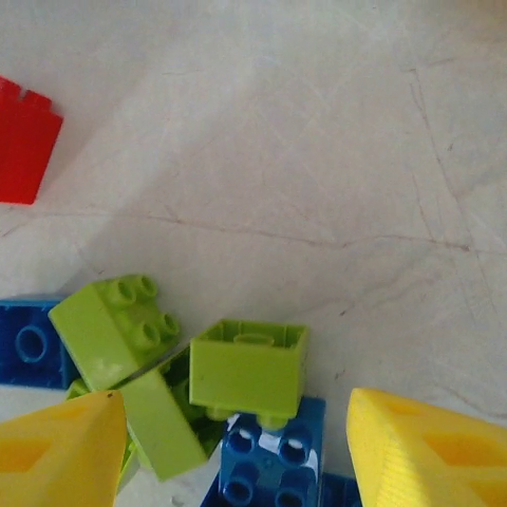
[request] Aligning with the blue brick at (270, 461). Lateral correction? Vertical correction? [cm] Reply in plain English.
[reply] For the TCP to aim directly at the blue brick at (270, 461), the required in-plane correction is 1.2 cm to the right and 4.1 cm down.
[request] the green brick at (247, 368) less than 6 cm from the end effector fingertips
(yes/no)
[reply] Yes
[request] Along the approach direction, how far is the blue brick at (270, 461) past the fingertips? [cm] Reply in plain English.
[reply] The along-axis distance from the fingertips to the blue brick at (270, 461) works out to 1.9 cm.
